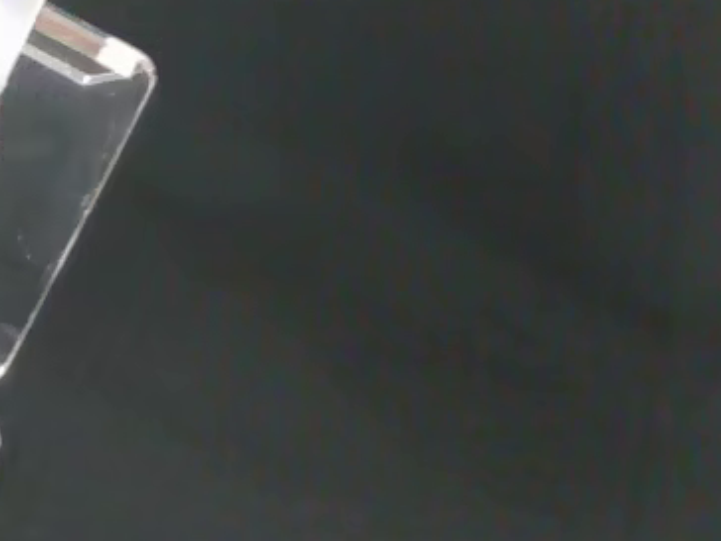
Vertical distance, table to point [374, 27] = 0.0 cm
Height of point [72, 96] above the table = 18.5 cm
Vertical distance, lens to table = 34.7 cm
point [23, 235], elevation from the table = 18.6 cm
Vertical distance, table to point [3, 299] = 18.6 cm
